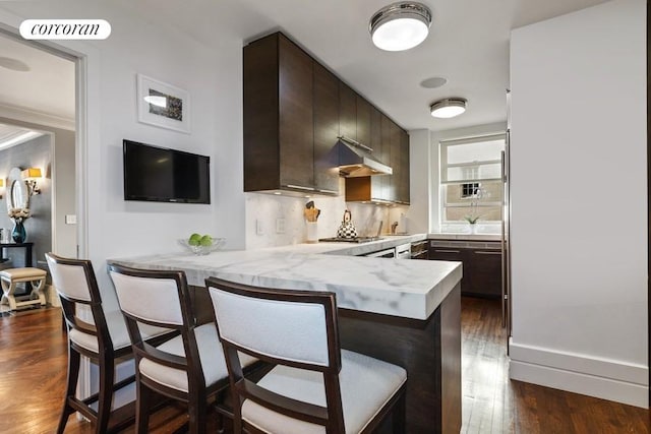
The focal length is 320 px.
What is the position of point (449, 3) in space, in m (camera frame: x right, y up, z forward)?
(0.78, 1.34, 2.04)

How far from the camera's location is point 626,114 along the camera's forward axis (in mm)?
2021

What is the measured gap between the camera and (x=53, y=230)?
4.31 m

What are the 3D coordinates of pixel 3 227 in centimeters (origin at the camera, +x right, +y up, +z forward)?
(-568, -18, 571)

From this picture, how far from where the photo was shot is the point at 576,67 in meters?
2.15

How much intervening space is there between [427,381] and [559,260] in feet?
5.26

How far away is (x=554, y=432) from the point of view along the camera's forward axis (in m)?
1.69

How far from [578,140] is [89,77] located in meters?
3.04

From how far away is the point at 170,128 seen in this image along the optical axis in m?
2.26

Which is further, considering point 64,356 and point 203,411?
point 64,356

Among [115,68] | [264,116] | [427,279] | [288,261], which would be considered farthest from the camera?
[264,116]

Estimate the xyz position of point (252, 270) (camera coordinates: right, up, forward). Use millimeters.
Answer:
(-310, -230, 1379)

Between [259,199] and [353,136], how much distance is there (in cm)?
133

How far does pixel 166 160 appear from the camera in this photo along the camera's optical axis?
215 centimetres

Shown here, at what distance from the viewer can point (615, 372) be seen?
2025 millimetres

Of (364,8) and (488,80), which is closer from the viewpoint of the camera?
(364,8)

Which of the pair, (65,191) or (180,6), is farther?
(65,191)

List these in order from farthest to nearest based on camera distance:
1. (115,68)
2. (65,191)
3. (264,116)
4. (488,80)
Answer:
(65,191), (488,80), (264,116), (115,68)

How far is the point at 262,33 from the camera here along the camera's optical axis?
236cm

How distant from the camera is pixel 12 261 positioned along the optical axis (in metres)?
5.16

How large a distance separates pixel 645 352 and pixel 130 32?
376 centimetres

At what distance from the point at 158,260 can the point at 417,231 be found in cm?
423

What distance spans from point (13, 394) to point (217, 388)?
191 centimetres
